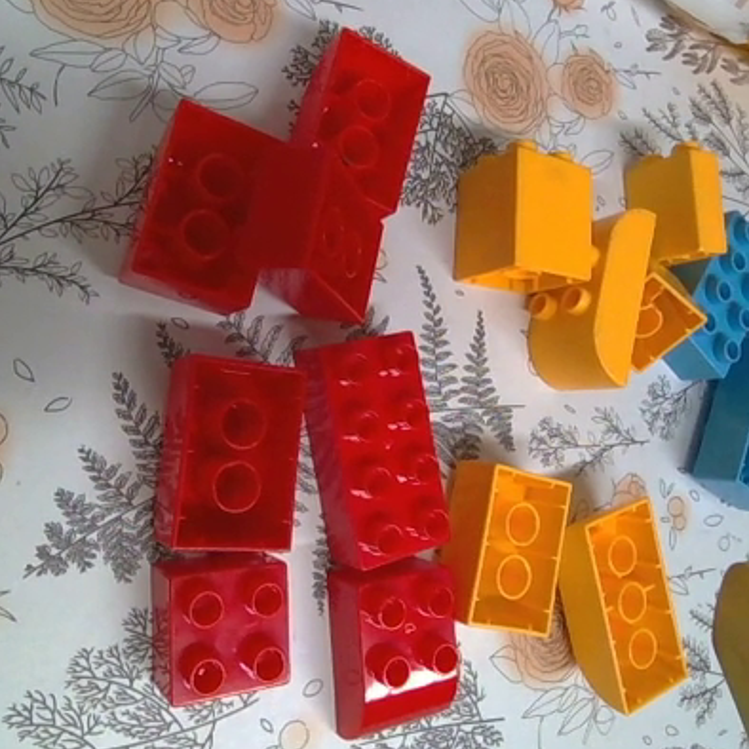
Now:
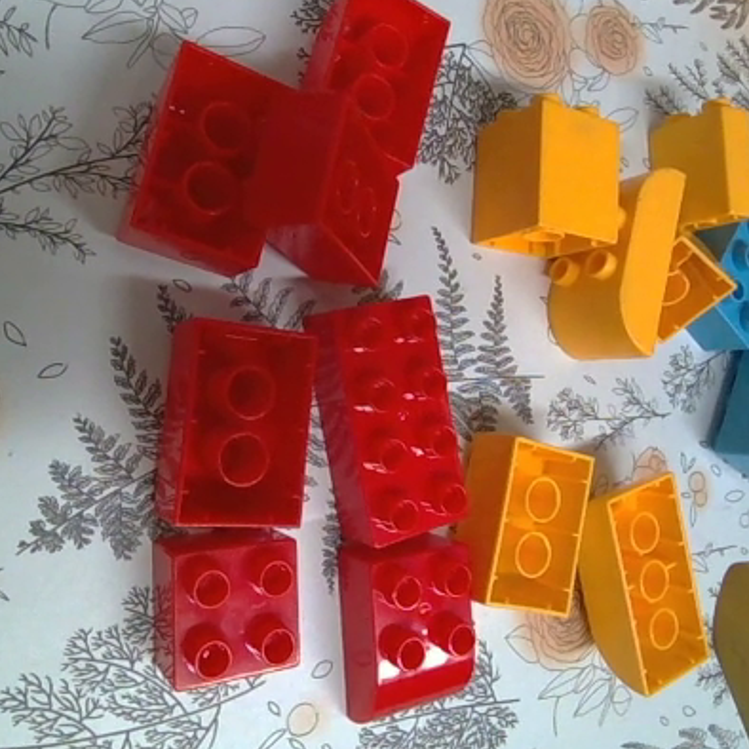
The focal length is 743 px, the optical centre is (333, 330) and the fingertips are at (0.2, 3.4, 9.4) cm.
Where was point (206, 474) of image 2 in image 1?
[201, 500]
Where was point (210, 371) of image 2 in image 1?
[205, 404]
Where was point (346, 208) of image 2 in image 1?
[332, 251]
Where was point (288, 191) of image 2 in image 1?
[277, 236]
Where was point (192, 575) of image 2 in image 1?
[188, 597]
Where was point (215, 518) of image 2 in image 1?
[210, 542]
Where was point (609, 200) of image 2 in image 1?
[582, 240]
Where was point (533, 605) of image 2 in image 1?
[514, 625]
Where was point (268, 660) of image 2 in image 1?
[261, 677]
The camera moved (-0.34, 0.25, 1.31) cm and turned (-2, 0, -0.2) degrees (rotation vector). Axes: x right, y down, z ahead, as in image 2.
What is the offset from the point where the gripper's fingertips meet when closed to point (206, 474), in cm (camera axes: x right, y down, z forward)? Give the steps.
Same point in image 1: (201, 500)
Lens distortion: small
Corrected for the turn = (201, 500) rotated by (2, 0, 0.2) degrees = (201, 472)
Shift in x = 201 - 206 = -5 px, too small to triangulate
Estimated depth ≈ 17.3 cm
Right of the camera = (x - centre x) × depth / focal length = (206 - 333) × 17.3 / 743 = -3.0 cm
Down from the camera = (y - centre y) × depth / focal length = (474 - 330) × 17.3 / 743 = 3.4 cm
From the fingertips = (right, down, depth) - fingertips = (-3.0, 3.4, 17.3) - (0.2, 3.4, 9.4) = (-3.2, 0.0, 7.9) cm
Between the fingers? no
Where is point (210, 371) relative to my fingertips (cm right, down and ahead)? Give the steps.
Same point in image 1: (205, 404)
Lens distortion: small
Corrected for the turn = (205, 404) rotated by (2, 0, 0.2) degrees = (205, 377)
Shift in y = 377 - 371 = 6 px, too small to triangulate
Estimated depth ≈ 17.6 cm
Right of the camera = (x - centre x) × depth / focal length = (210 - 333) × 17.6 / 743 = -2.9 cm
Down from the camera = (y - centre y) × depth / focal length = (371 - 330) × 17.6 / 743 = 1.0 cm
From the fingertips = (right, down, depth) - fingertips = (-2.9, 1.0, 17.6) - (0.2, 3.4, 9.4) = (-3.1, -2.4, 8.2) cm
Between the fingers? no
